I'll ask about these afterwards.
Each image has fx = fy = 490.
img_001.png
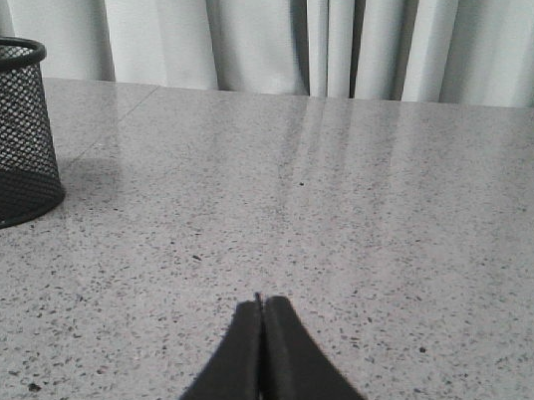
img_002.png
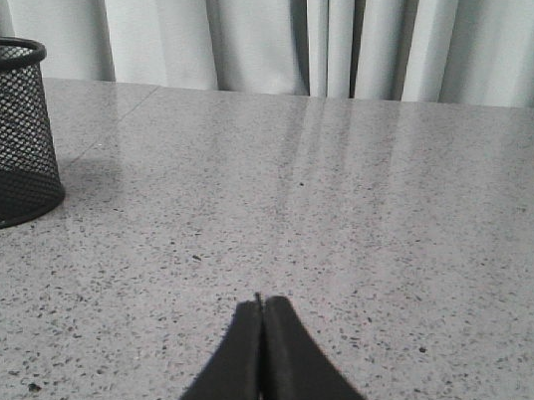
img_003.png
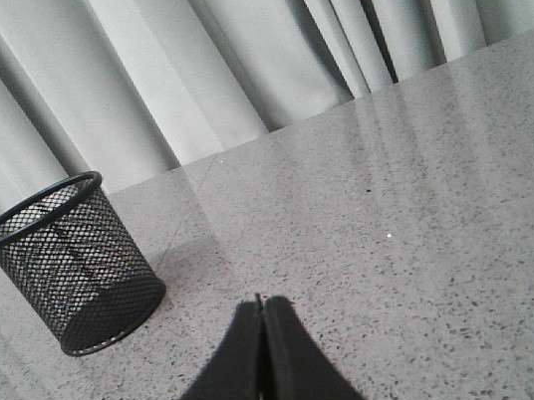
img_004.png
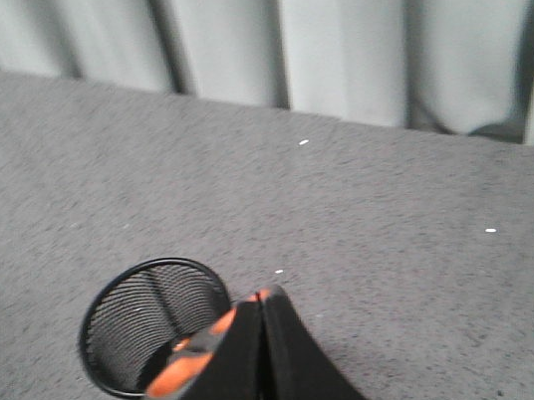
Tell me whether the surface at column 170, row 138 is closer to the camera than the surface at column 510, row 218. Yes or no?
no

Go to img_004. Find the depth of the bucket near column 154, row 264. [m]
0.305 m

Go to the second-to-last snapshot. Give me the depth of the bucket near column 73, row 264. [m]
0.299 m

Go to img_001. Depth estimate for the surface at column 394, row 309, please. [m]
0.239 m

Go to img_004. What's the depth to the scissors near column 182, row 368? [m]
0.225 m

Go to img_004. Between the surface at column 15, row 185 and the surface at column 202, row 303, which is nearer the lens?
the surface at column 202, row 303

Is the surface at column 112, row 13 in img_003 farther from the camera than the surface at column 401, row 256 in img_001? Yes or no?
yes

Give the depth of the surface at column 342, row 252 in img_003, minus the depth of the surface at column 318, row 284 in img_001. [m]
0.046 m

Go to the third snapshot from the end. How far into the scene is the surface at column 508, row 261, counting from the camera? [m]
0.280 m

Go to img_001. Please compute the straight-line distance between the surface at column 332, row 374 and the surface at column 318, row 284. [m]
0.176 m

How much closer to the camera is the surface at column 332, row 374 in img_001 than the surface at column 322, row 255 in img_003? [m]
0.227 m

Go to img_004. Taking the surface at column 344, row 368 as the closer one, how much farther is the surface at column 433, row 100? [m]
0.172 m

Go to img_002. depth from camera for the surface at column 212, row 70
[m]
0.604 m

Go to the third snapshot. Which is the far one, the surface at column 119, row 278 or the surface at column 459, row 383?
the surface at column 119, row 278

